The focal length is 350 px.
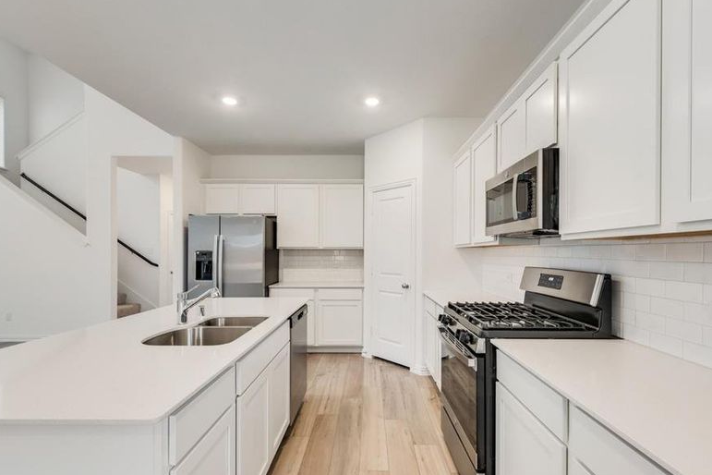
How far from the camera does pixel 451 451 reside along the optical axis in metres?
2.08

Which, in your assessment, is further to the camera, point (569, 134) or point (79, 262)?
point (79, 262)

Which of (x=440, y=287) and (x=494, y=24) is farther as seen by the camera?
(x=440, y=287)

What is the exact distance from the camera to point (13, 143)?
22.7 ft

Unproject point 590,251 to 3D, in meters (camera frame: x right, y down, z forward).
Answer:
(1.31, 0.08, 1.91)

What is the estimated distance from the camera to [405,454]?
2188 mm

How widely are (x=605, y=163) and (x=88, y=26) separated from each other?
121 inches

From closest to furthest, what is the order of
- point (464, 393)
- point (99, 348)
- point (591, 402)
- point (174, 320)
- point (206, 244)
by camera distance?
point (591, 402) < point (99, 348) < point (464, 393) < point (174, 320) < point (206, 244)

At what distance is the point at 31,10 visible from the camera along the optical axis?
7.31 feet

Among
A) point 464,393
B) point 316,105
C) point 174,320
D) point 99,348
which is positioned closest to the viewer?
point 99,348

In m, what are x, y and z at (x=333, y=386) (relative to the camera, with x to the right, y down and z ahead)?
(-0.21, 1.46, 3.34)

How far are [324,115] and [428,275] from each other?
2013 mm

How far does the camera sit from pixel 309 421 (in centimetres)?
263

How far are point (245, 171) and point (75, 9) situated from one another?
120 inches

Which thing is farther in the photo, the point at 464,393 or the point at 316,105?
the point at 316,105

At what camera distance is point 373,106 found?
350 centimetres

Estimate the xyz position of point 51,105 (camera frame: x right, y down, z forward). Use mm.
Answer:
(-6148, -2639, 7365)

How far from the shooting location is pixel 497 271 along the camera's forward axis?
3282 mm

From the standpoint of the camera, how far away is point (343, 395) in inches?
123

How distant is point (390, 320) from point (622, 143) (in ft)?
10.3

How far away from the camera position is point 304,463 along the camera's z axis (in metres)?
2.11

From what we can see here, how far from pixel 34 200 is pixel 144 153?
212 cm

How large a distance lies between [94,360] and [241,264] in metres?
3.10
